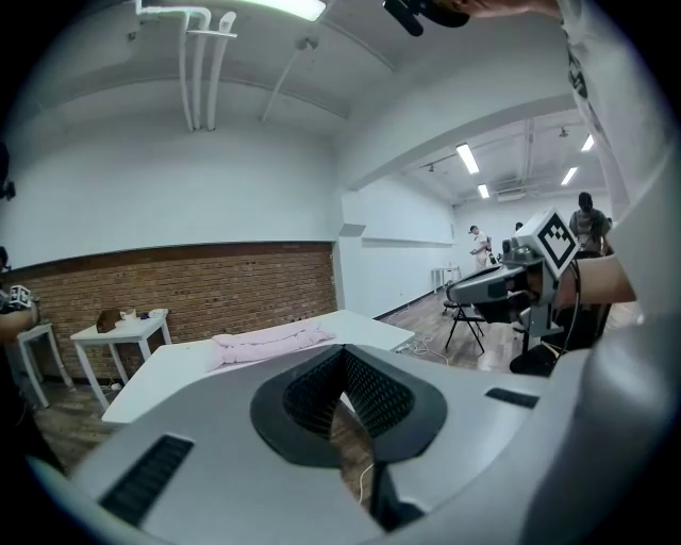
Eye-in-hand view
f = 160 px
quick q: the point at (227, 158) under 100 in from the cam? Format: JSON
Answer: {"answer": true}
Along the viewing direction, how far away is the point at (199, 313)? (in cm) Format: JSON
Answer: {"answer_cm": 129.4}
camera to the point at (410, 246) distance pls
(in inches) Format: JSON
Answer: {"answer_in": 139.7}
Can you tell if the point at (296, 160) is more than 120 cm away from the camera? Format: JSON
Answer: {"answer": true}
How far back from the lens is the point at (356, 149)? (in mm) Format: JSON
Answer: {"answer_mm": 1801}
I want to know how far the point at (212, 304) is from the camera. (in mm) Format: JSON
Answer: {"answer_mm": 1382}
